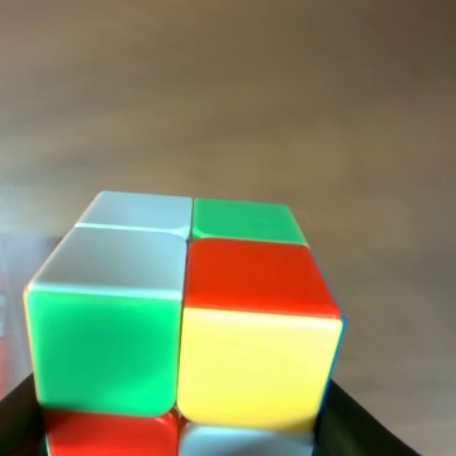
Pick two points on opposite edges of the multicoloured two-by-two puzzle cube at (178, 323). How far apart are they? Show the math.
Real size ≈ 5.1 cm
Edge pixels: (28, 323), (343, 323)
Apparent size = 343 − 28 = 315 px
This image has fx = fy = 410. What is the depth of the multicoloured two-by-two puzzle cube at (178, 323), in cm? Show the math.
Distance from the camera = focal length × real size ÷ apparent size = 410 × 5.1 ÷ 315 = 6.6 cm
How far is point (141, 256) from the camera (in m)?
0.08
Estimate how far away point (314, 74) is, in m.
0.31
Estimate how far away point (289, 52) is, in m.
0.32
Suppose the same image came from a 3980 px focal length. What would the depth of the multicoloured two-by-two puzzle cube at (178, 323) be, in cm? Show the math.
Distance from the camera = focal length × real size ÷ apparent size = 3980 × 5.1 ÷ 315 = 64.4 cm
